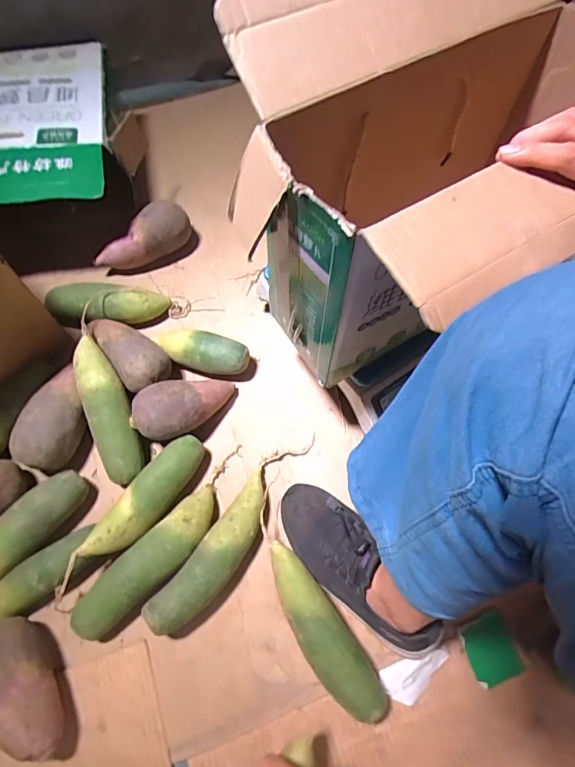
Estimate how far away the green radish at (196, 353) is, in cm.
65.0
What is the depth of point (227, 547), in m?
0.528
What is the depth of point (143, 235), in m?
0.690
